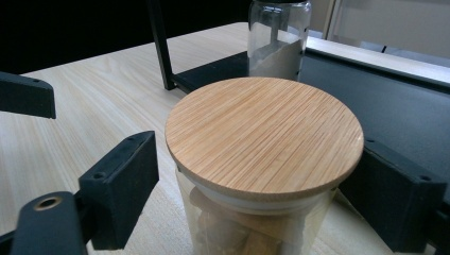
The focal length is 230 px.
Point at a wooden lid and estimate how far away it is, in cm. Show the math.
Position in the image: (264, 140)
Edge pixels: (167, 139), (362, 139)
Size in pixels = 362 - 167 = 195 px
Physical size ≈ 5.8 cm
Distance from the camera = focal length × physical size / size in pixels = 230 × 5.8 / 195 = 6.8 cm
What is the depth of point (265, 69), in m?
0.23
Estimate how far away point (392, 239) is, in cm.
6.6
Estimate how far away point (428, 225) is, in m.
0.06
